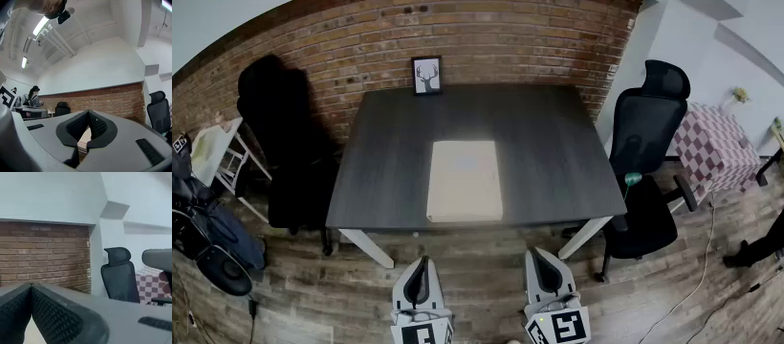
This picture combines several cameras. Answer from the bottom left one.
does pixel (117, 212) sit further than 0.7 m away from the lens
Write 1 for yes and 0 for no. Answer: 1
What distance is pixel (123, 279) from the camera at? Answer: 1.25 m.
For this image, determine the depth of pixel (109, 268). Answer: 1.15 m.
